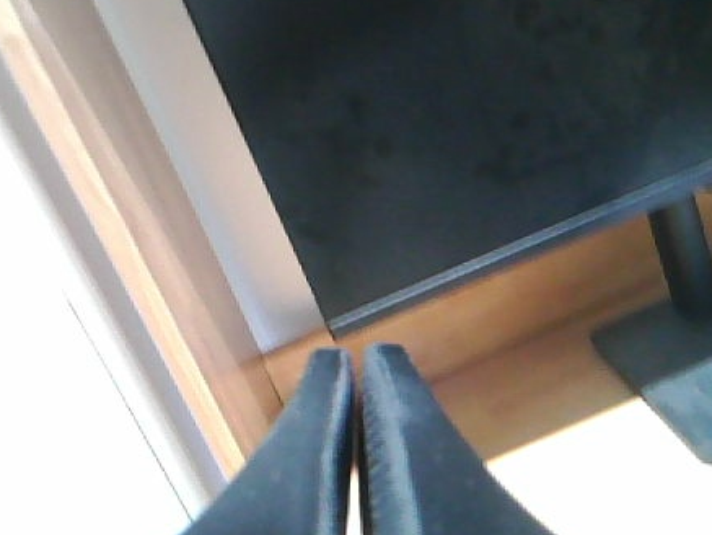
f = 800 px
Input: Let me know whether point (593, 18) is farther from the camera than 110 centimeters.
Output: No.
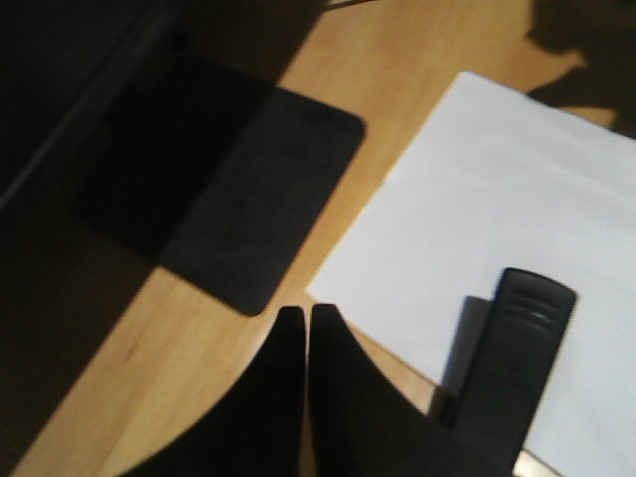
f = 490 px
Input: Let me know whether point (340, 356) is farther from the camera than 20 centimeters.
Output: No.
